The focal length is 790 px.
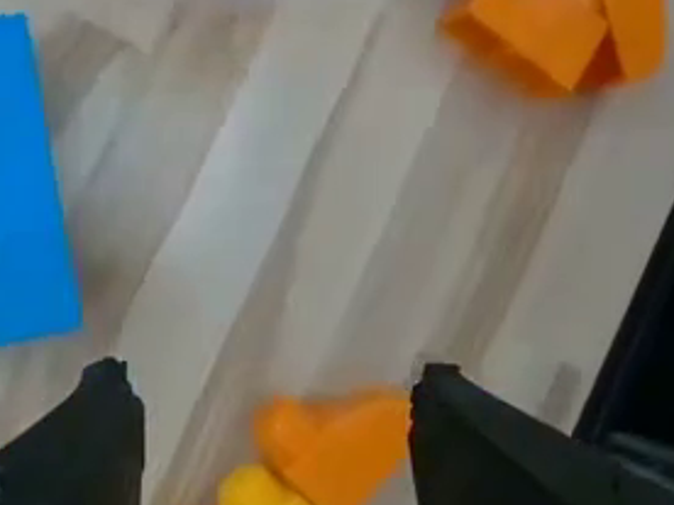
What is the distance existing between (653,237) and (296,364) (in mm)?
200

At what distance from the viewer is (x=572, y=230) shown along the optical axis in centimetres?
42.1

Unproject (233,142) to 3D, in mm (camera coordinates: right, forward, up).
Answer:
(-48, 356, 50)

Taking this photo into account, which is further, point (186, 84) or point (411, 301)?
point (411, 301)

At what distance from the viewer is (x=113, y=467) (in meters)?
0.080

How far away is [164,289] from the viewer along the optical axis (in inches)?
13.70

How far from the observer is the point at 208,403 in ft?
1.174

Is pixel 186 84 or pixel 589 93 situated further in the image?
pixel 589 93

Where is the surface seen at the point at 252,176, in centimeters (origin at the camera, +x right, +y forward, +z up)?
(-3.9, 36.0, 3.4)

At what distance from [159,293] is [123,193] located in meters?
0.047

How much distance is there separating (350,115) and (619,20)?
0.426 feet

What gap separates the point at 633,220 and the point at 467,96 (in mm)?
112

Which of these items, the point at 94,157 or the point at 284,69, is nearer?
the point at 94,157

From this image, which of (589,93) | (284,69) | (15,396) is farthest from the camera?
(589,93)

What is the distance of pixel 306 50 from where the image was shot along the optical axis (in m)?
0.366

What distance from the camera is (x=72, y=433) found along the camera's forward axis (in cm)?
7.8

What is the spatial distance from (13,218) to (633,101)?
0.311 m

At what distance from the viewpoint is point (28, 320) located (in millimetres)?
297

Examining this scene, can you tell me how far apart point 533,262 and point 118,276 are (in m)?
0.206

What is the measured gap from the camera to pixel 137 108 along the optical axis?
340 mm

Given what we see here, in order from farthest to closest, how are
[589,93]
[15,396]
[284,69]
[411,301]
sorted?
[589,93]
[411,301]
[284,69]
[15,396]

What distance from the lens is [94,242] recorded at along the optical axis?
336 mm

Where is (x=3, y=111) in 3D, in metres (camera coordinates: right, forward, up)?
(-0.128, 0.290, 0.055)
